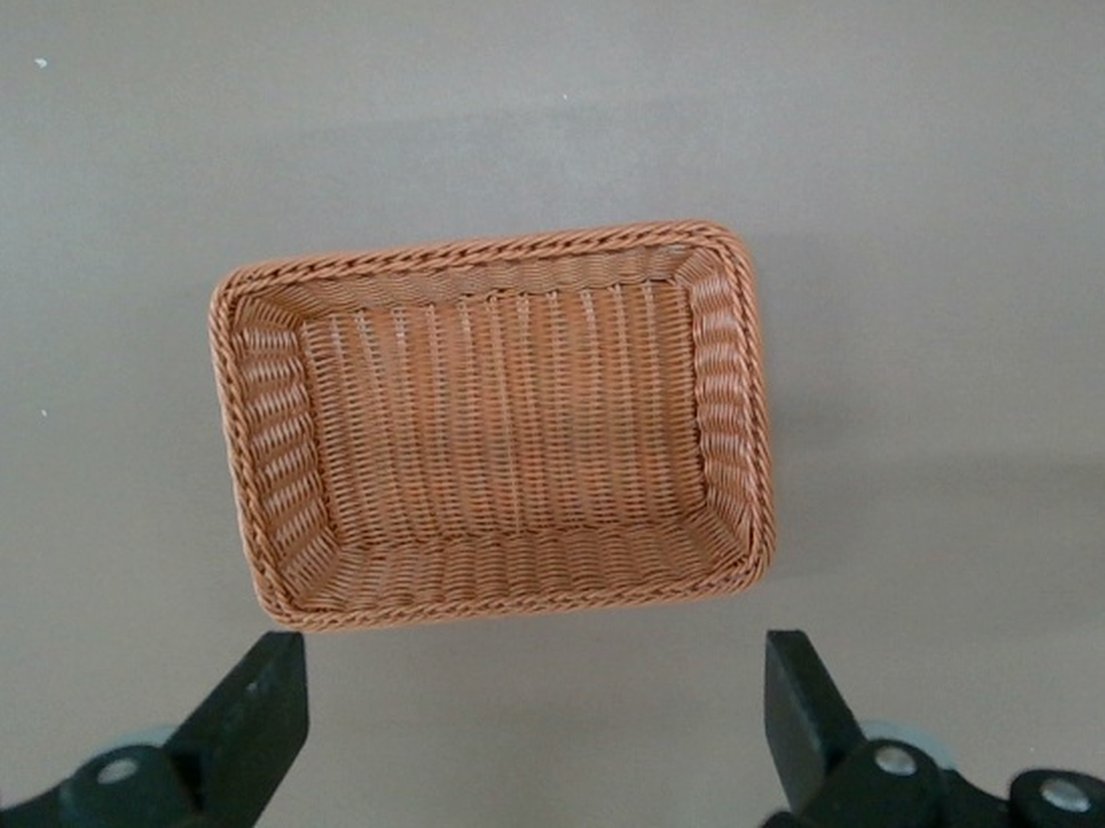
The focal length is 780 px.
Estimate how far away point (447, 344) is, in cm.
54.6
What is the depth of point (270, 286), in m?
0.488
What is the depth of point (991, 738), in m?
0.587
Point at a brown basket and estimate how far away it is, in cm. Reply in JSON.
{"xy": [507, 425], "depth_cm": 55.3}
